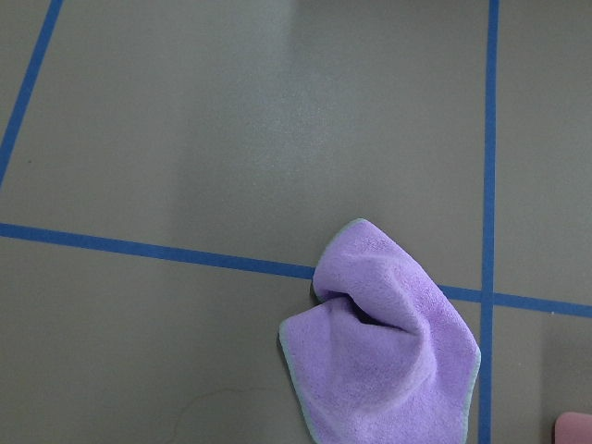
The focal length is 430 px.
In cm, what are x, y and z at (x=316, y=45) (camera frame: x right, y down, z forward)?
(1.8, -15.8, 38.6)

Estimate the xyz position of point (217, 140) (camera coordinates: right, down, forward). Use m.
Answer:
(-0.066, -0.067, 0.355)

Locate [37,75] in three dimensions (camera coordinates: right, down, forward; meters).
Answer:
(-0.215, -0.120, 0.353)

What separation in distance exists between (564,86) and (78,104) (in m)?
0.44

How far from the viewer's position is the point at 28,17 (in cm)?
36.4

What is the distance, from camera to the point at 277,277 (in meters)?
0.33

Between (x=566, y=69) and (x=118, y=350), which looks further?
(x=566, y=69)

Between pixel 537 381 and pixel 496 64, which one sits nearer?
pixel 537 381

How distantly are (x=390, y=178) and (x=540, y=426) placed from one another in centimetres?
22.5

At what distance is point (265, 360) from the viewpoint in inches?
12.55

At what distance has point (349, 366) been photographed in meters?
0.27

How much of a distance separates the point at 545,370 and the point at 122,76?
1.377 ft

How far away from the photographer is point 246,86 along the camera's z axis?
369 millimetres

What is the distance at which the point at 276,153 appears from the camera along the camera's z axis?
0.36 metres

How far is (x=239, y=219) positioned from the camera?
34.2cm

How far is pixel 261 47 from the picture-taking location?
380 millimetres

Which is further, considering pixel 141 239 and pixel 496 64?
pixel 496 64

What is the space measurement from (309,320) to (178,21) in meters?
0.28

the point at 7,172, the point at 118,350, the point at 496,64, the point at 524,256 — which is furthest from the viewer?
the point at 496,64

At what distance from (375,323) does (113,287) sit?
0.19 m

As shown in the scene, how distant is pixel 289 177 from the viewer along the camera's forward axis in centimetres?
35.4

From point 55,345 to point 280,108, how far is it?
25.3 centimetres

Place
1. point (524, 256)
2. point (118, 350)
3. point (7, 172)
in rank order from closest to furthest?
point (118, 350) → point (7, 172) → point (524, 256)
